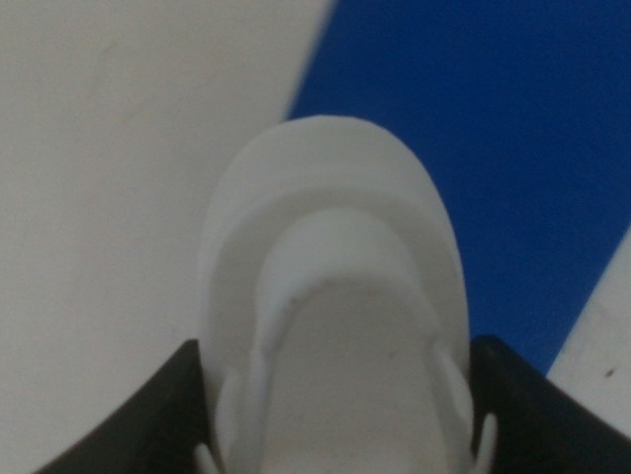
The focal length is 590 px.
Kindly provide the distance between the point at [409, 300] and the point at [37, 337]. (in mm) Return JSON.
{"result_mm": 148}

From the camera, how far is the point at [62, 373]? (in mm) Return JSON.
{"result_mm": 208}

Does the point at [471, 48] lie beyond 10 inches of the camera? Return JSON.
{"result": false}

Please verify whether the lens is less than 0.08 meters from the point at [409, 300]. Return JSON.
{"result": false}

